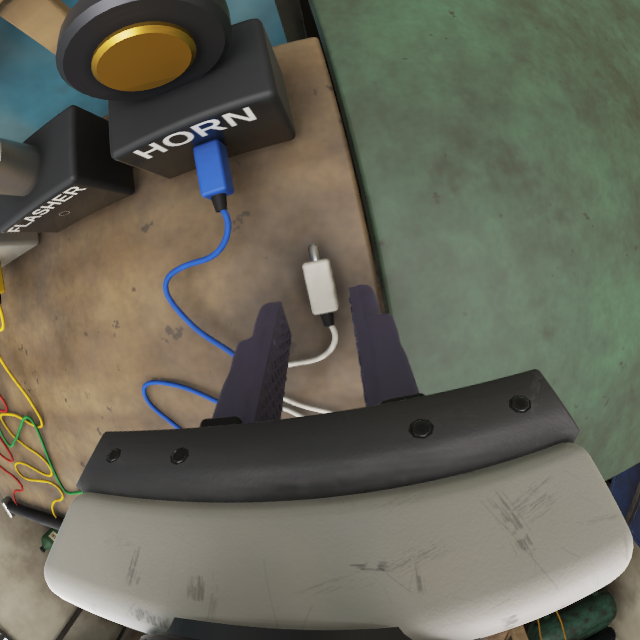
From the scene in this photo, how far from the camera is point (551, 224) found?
164 mm

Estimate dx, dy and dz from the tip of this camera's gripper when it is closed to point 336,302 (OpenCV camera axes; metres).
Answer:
(0.009, -0.006, 0.018)

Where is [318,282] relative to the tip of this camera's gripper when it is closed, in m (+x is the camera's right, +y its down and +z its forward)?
(0.000, -0.016, 0.016)

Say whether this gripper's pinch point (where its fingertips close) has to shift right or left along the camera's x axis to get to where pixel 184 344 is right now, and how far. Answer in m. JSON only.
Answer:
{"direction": "left", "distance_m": 0.086}

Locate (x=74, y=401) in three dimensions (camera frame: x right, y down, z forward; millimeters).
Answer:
(-206, 69, 217)

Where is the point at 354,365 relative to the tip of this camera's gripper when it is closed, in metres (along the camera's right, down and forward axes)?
(0.021, 0.030, 0.038)

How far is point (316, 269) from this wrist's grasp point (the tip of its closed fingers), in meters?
0.027

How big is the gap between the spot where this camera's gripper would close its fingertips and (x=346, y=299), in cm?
3.5

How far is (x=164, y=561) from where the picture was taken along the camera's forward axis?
0.132ft

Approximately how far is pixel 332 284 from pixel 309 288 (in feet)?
0.040

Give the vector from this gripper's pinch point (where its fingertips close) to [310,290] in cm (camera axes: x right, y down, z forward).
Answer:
(-0.5, -1.2, 1.7)

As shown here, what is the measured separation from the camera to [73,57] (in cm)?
6.3

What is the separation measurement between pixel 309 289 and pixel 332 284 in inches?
0.48

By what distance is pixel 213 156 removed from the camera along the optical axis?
0.138 m

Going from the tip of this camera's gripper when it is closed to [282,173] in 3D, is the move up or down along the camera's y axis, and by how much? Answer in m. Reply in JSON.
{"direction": "up", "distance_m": 0.079}

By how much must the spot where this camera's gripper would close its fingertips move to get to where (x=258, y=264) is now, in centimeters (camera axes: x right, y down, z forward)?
(-3.5, -2.8, 3.1)

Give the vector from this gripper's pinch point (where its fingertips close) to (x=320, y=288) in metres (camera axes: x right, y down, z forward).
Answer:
(0.001, -0.013, 0.017)

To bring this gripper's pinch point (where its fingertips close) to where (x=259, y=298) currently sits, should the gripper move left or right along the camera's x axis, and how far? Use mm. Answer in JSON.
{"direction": "left", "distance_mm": 35}

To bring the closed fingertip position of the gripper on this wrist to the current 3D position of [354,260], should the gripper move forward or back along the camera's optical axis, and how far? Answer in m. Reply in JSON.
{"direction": "forward", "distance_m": 0.026}

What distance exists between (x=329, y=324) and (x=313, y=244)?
4.4 centimetres
